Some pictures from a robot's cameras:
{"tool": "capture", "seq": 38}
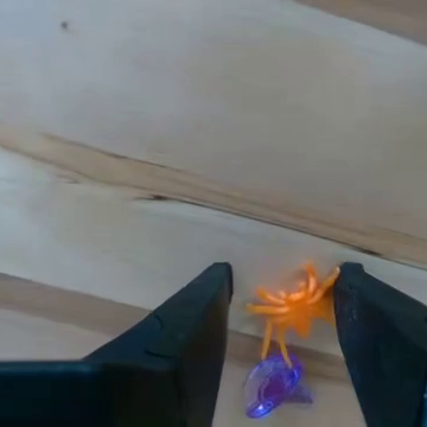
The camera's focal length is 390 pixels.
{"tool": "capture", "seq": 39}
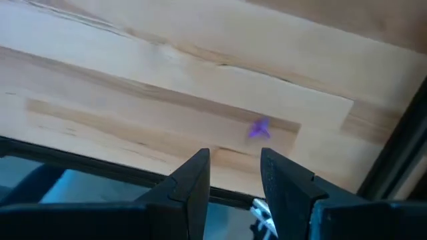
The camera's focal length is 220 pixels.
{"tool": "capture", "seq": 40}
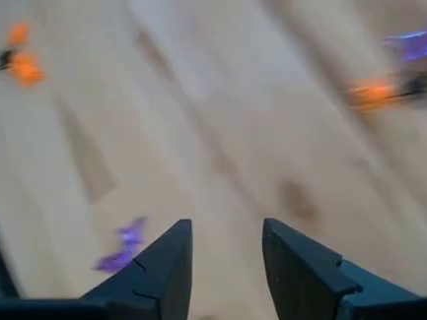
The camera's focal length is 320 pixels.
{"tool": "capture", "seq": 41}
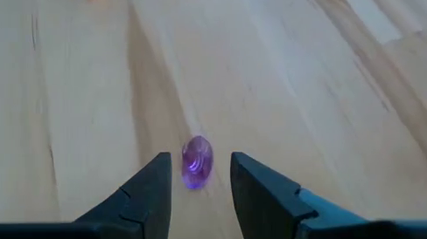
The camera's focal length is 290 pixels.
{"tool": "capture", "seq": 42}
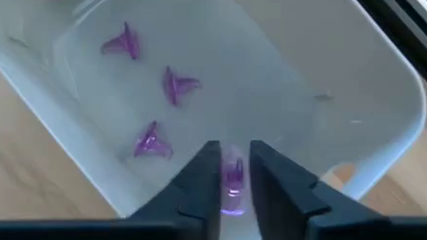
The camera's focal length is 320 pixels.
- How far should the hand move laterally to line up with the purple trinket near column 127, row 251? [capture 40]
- Probably 2.9 in left.
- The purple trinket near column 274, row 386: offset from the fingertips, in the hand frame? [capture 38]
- It needs 0.1 in left, 1.5 in down and 0.0 in back.
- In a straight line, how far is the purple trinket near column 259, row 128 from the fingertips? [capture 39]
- 4.4 in.
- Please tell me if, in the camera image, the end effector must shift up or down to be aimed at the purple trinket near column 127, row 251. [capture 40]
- Looks like down.
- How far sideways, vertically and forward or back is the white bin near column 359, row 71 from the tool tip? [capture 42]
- About 2.5 in right, 0.6 in up and 2.3 in forward.
